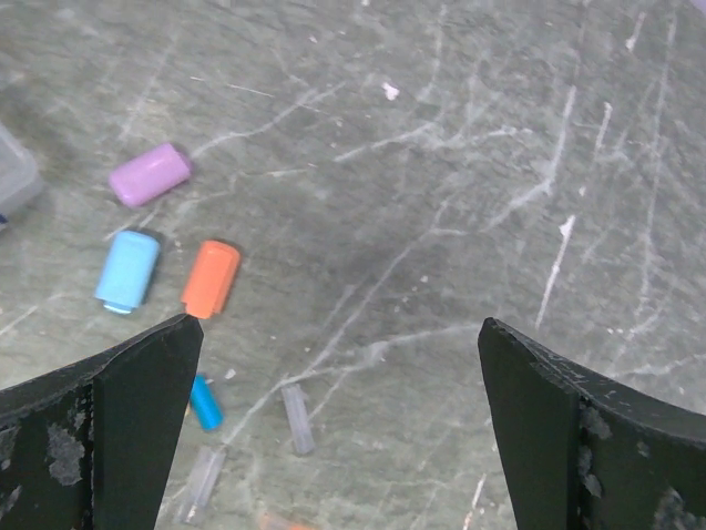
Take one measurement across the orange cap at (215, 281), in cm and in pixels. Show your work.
Actual size ≈ 2.2 cm
Opposite edges: (191, 273), (229, 287)
Size in pixels = √((229 − 191)² + (287 − 273)²) = 40 px
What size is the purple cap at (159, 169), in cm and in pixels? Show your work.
Actual size ≈ 4.2 cm
Opposite edges: (116, 193), (183, 156)
Size in pixels = √((183 − 116)² + (193 − 156)²) = 77 px
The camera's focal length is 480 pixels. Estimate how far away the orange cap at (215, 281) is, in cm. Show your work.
Distance from the camera = focal length × actual size / size in pixels = 480 × 2.2 / 40 = 26.4 cm
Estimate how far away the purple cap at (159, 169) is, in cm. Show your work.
Distance from the camera = focal length × actual size / size in pixels = 480 × 4.2 / 77 = 26.2 cm
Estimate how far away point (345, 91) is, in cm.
33.0
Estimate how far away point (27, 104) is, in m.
0.26
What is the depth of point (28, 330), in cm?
25.4
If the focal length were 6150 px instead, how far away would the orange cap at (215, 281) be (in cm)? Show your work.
Distance from the camera = focal length × actual size / size in pixels = 6150 × 2.2 / 40 = 338.3 cm
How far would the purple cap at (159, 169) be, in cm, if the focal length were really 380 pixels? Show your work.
Distance from the camera = focal length × actual size / size in pixels = 380 × 4.2 / 77 = 20.7 cm
